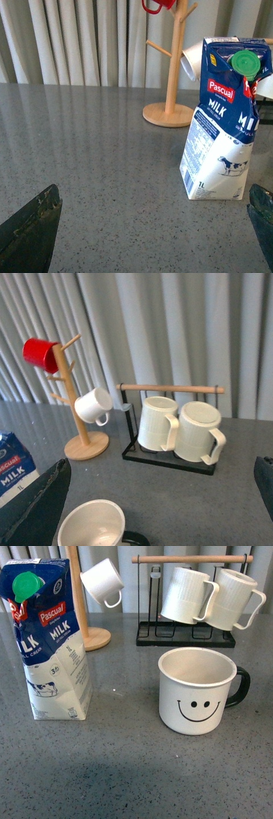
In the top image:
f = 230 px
Tell me the distance from the camera to the milk at [225, 122]. Use mm. Roughly is fine. Just the number.
Answer: 248
I need the length of the milk at [225, 122]. Use mm. Roughly is fine. Just the number.
Answer: 194
